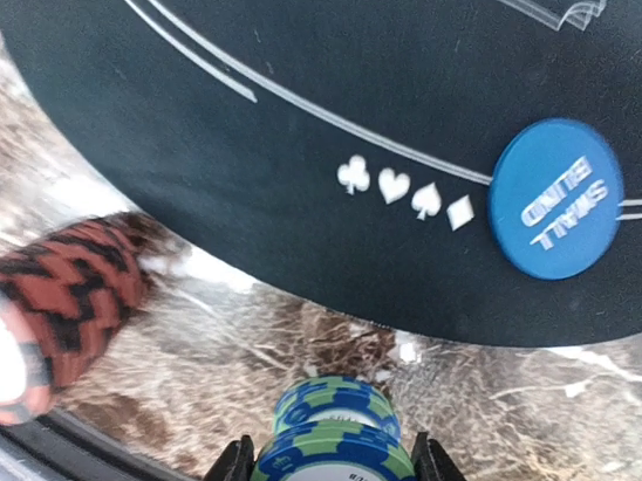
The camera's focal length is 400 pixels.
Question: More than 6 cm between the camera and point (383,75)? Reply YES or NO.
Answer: YES

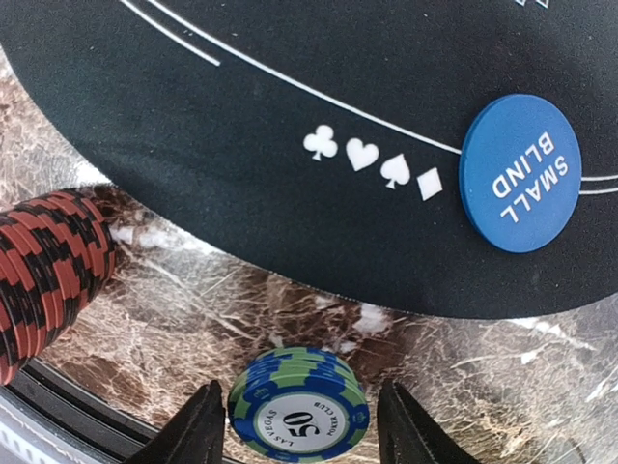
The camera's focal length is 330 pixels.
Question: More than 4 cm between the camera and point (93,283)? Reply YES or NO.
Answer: YES

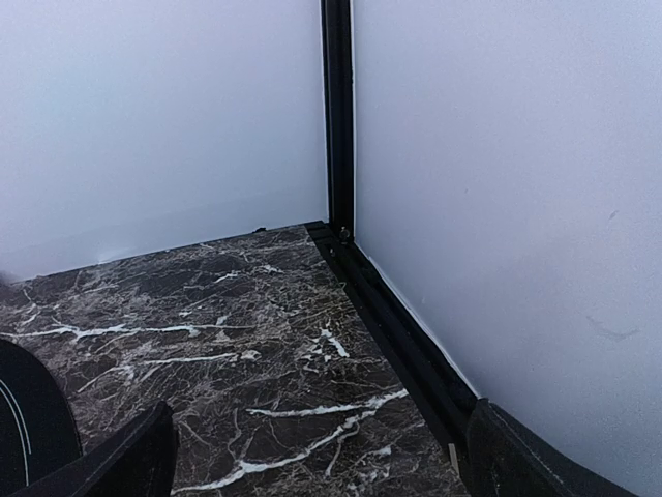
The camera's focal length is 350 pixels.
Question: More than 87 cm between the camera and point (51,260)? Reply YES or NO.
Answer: NO

